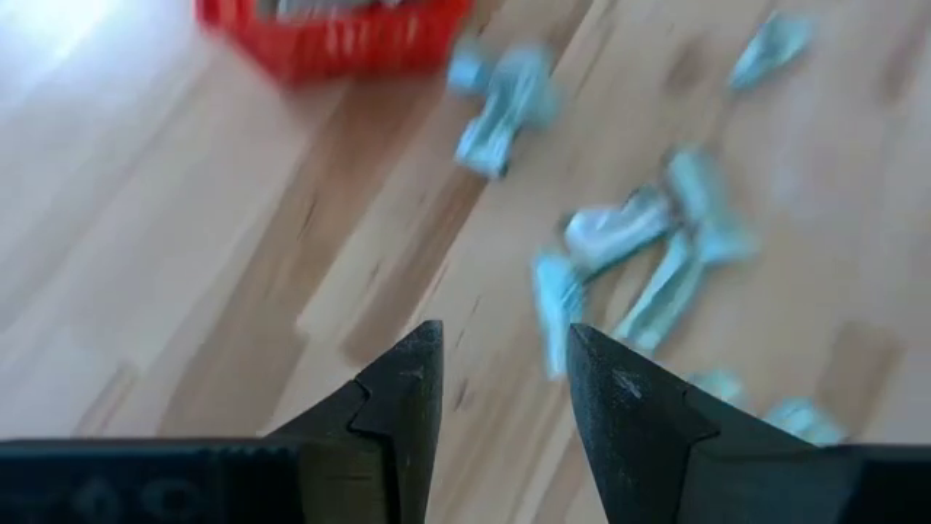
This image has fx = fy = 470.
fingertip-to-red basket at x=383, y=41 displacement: 50 millimeters left, then 79 millimeters up, then 142 millimeters forward
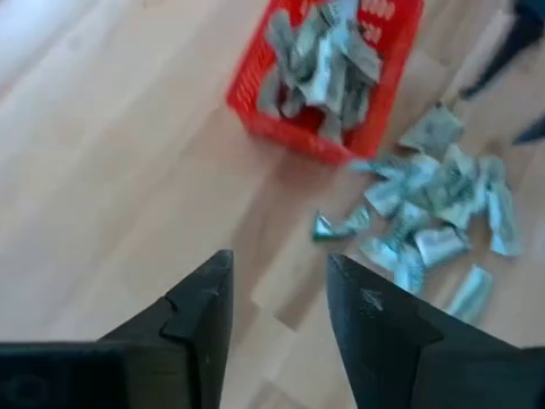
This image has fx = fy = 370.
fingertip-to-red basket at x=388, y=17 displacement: 106 millimeters right, then 102 millimeters up, then 253 millimeters forward
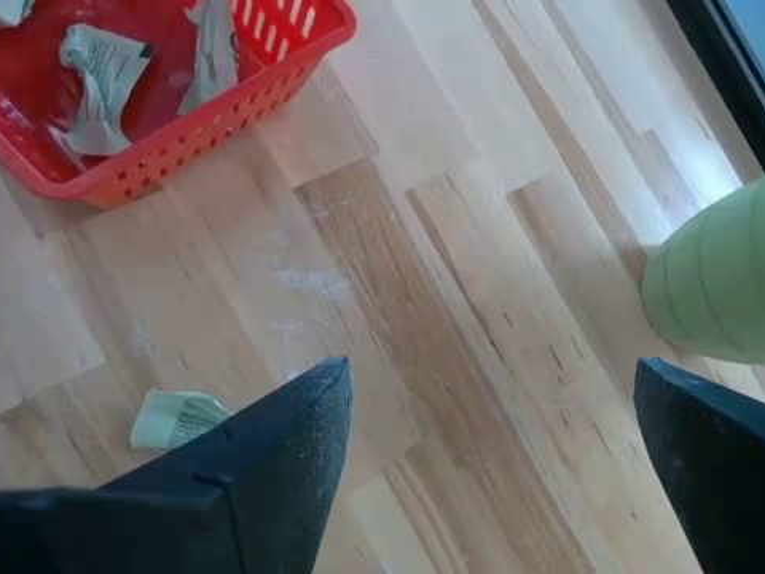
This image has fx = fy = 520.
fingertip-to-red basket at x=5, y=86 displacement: 169 millimeters left, then 59 millimeters up, then 100 millimeters forward
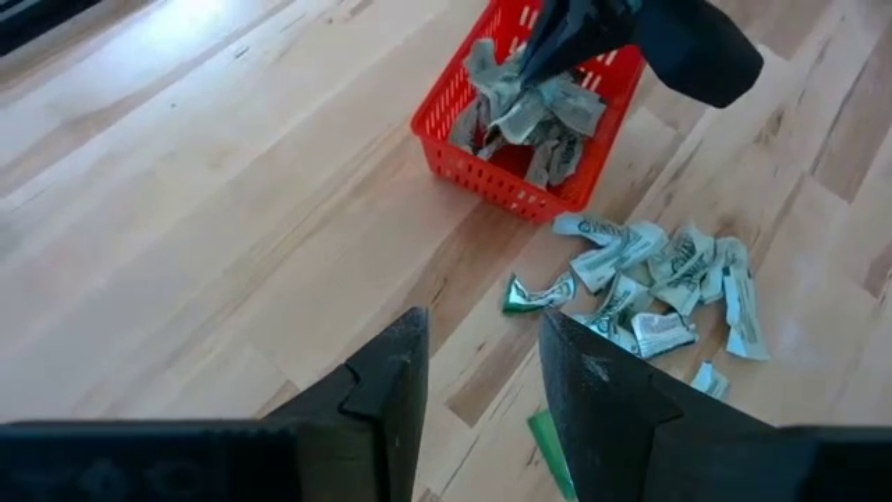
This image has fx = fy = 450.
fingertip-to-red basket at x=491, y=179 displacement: 15 millimeters right, then 4 millimeters up, then 186 millimeters forward
